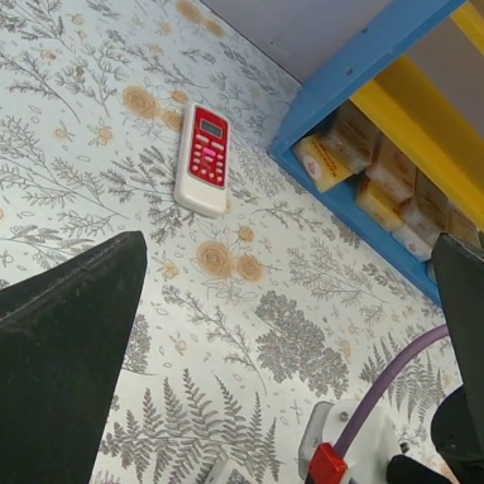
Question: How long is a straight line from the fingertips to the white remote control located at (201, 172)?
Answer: Around 363 millimetres to the white remote control located at (201, 172).

